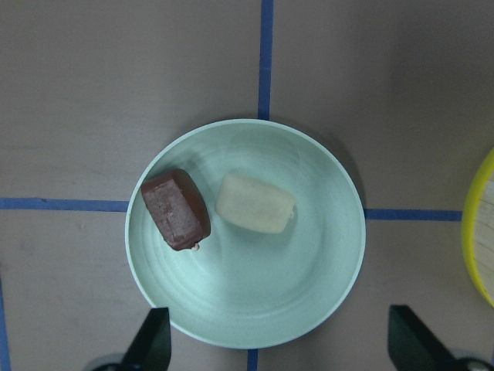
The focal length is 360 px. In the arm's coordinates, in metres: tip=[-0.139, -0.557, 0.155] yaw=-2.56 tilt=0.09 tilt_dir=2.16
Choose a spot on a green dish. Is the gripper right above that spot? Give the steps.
Green dish: at (252, 290)
Going straight down, the gripper lands at: (263, 218)
Gap right in the picture ≈ -0.010 m
Gap up in the picture ≈ -0.069 m
Picture right, in the arm's axes = (cos(yaw), sin(yaw)) = (cos(-2.56), sin(-2.56)) = (-0.836, -0.549)
Picture up, in the arm's axes = (-sin(yaw), cos(yaw)) = (0.549, -0.836)
Move = gap right × picture right + gap up × picture up = -0.010 × (-0.836, -0.549) + (-0.069) × (0.549, -0.836) = (-0.030, 0.063) m
Target = tip + move = (-0.139, -0.557) + (-0.030, 0.063) = (-0.169, -0.494) m
Length of the move = √((-0.030)² + 0.063²) = 0.070 m
Lined up (within 0.02 m)? 0.070 ≥ 0.02, so no
